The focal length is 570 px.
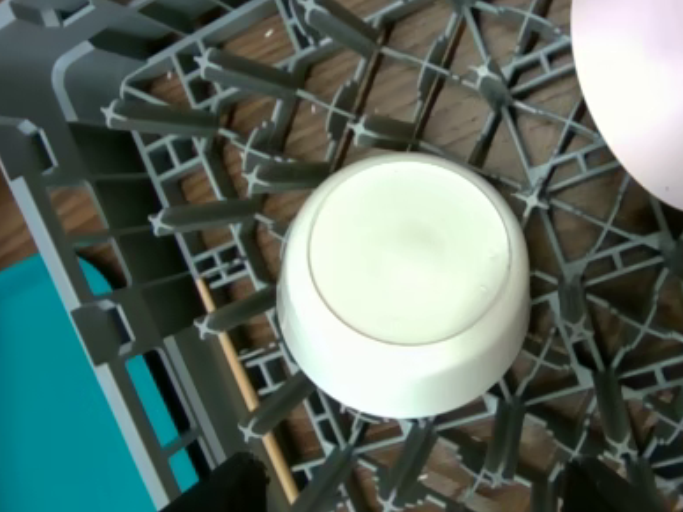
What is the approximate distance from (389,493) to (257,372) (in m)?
0.131

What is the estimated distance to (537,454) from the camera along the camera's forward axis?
311 millimetres

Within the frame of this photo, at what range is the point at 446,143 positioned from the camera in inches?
12.04

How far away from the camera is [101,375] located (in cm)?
28.6

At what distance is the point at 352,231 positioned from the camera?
0.230 meters

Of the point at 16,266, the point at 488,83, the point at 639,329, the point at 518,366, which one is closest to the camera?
the point at 488,83

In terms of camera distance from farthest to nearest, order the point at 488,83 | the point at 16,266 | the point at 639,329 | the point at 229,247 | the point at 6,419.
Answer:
1. the point at 6,419
2. the point at 16,266
3. the point at 229,247
4. the point at 639,329
5. the point at 488,83

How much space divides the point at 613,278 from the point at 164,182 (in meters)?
0.262

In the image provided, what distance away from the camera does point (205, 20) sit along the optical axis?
13.11 inches

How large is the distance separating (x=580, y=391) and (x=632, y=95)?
172 mm

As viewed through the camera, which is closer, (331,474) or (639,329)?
(639,329)

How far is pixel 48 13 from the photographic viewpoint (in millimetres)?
283

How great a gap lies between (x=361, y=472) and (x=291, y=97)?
224 mm

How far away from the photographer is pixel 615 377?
0.273 metres

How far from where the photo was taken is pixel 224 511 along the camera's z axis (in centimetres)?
7.7

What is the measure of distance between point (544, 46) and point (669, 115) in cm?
12.2

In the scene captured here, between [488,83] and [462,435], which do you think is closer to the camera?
[488,83]

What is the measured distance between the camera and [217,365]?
34.4 cm

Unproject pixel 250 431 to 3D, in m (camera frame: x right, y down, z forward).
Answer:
(-0.041, 0.082, 0.271)

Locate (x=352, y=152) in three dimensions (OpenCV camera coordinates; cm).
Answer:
(0.7, -5.8, 32.6)

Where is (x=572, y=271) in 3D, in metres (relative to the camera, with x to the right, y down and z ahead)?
(0.119, 0.008, 0.280)

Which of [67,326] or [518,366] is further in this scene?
[67,326]

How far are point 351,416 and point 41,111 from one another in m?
0.232
